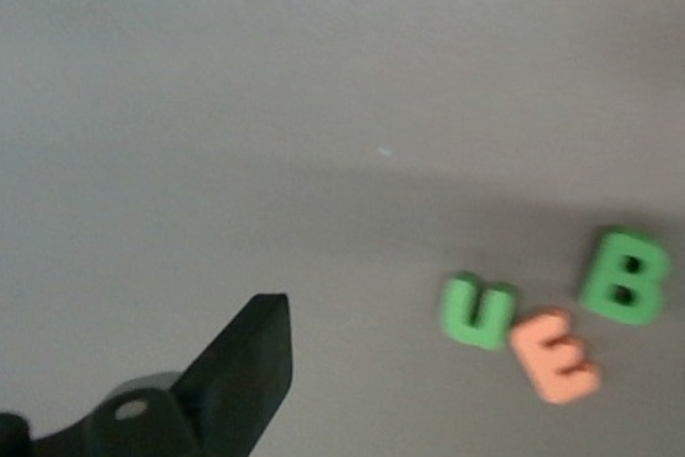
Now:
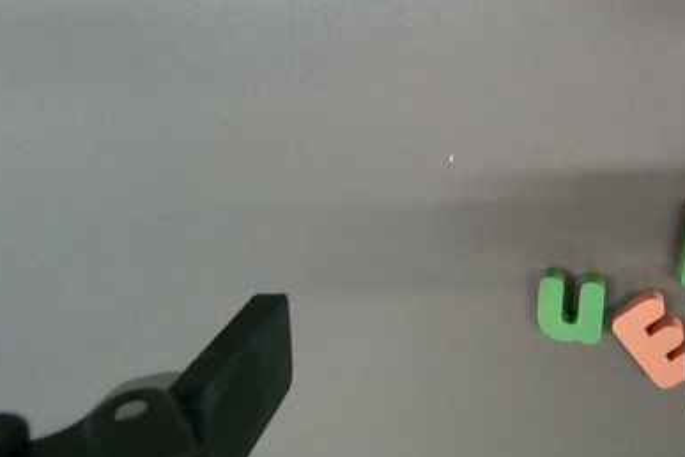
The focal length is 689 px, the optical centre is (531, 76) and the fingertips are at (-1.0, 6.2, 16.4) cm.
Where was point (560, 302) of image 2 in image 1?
[466, 306]
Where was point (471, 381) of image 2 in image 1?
[370, 370]
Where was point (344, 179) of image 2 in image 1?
[279, 156]
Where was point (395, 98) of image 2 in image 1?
[340, 85]
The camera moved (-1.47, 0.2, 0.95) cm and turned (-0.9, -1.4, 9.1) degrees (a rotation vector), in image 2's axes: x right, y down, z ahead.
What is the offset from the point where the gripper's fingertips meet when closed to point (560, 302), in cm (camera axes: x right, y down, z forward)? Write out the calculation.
Match in image 1: (466, 306)
Lens distortion: small
Without the rotation = (466, 306) rotated by (0.9, 1.4, -9.1) degrees = (519, 300)
Shift in x = 519 - 560 = -41 px
Pixels from centre = 519 - 531 = -12 px
Depth = (focal length · move right - pixels from centre · move ahead) / shift = (689 · (-1.47) - (-12) · 0.95) / (-41) = (-1012.83 - (-11.4)) / (-41) = -1001.43 / (-41) = 24.4 cm
Right of the camera = (x - centre x) · depth / focal length = (560 - 531) · 24.4 / 689 = 1.0 cm
Down from the camera = (y - centre y) · depth / focal length = (302 - 76) · 24.4 / 689 = 8.0 cm
From the fingertips = (right, down, depth) - fingertips = (1.0, 8.0, 24.4) - (-1.0, 6.2, 16.4) = (2.0, 1.8, 8.0) cm
Between the fingers? no
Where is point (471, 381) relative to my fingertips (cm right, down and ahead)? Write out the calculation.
Match in image 1: (370, 370)
Lens distortion: small
Without the rotation = (370, 370) rotated by (0.9, 1.4, -9.1) degrees = (436, 376)
Shift in x = 436 - 471 = -35 px
Pixels from centre = 436 - 531 = -95 px
Depth = (focal length · move right - pixels from centre · move ahead) / shift = (689 · (-1.47) - (-95) · 0.95) / (-35) = (-1012.83 - (-90.25)) / (-35) = -922.58 / (-35) = 26.4 cm
Right of the camera = (x - centre x) · depth / focal length = (471 - 531) · 26.4 / 689 = -2.3 cm
Down from the camera = (y - centre y) · depth / focal length = (381 - 76) · 26.4 / 689 = 11.7 cm
From the fingertips = (right, down, depth) - fingertips = (-2.3, 11.7, 26.4) - (-1.0, 6.2, 16.4) = (-1.3, 5.5, 10.0) cm
Between the fingers? no
